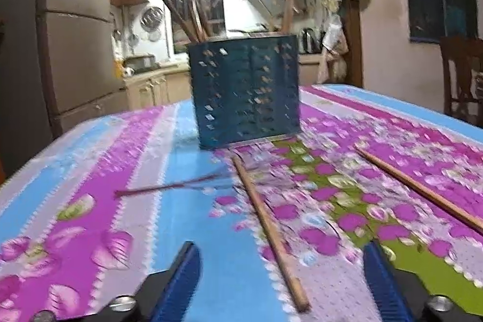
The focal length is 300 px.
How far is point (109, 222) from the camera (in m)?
0.224
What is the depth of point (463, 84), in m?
1.716
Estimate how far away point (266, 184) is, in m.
0.276
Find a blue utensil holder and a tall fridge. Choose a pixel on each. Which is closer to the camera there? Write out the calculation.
Blue utensil holder: pixel (245, 80), depth ≈ 35.4 cm
Tall fridge: pixel (51, 76), depth ≈ 68.9 cm
Compare the depths: 35.4 < 68.9
Closer: blue utensil holder
